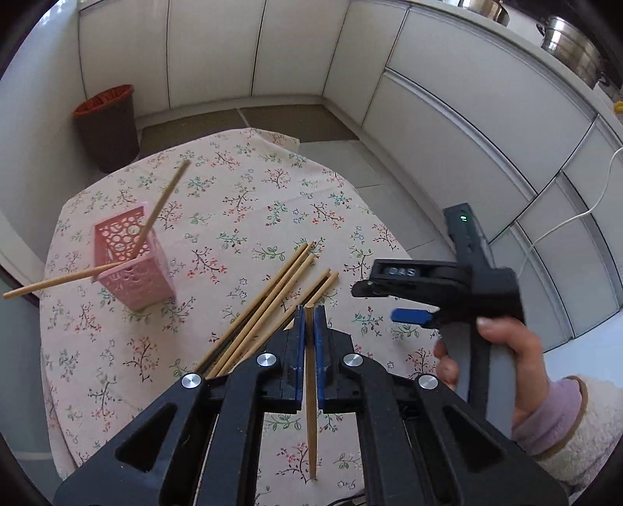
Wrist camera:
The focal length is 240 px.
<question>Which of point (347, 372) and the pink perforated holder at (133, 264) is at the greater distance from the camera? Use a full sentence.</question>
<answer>Looking at point (347, 372) and the pink perforated holder at (133, 264), the one further back is the pink perforated holder at (133, 264).</answer>
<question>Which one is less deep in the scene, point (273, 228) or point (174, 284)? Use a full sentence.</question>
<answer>Depth-wise, of point (273, 228) and point (174, 284), the nearer is point (174, 284).</answer>
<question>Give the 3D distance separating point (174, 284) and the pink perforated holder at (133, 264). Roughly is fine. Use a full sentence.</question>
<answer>The direct distance between point (174, 284) and the pink perforated holder at (133, 264) works out to 4 in.</answer>
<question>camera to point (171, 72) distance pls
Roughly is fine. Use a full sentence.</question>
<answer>The distance between the lens and point (171, 72) is 26 in.</answer>
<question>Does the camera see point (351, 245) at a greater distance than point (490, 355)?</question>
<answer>yes</answer>
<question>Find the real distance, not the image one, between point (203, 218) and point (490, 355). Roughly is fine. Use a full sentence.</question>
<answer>The 3D distance between point (203, 218) and point (490, 355) comes to 15 in.</answer>
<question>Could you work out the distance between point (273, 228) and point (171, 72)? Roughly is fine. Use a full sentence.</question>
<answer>Measured point to point, point (273, 228) and point (171, 72) are 38 in apart.</answer>
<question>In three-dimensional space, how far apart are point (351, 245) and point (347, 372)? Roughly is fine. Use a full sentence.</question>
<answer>Point (351, 245) and point (347, 372) are 12 in apart.</answer>
